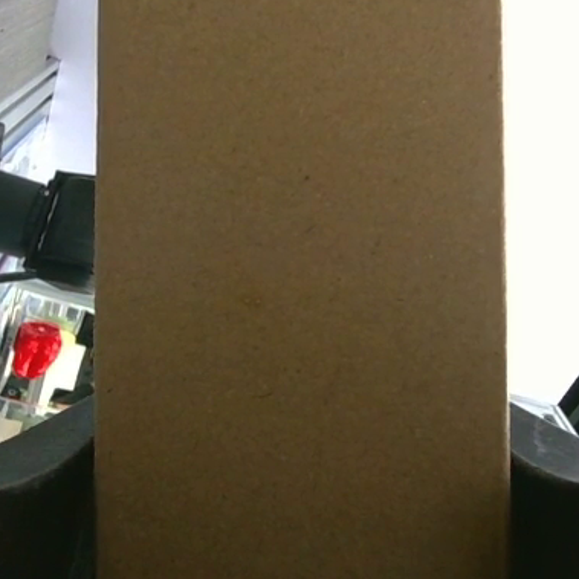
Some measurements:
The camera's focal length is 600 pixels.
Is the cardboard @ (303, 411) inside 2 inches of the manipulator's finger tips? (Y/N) N
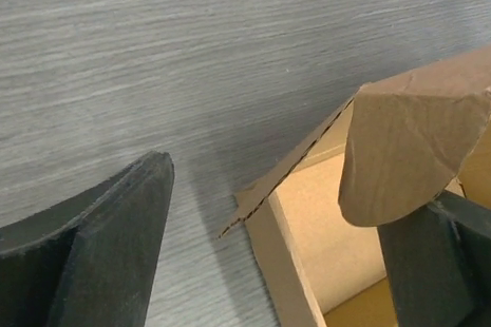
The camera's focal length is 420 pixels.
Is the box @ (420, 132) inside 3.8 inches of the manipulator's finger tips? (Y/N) Y
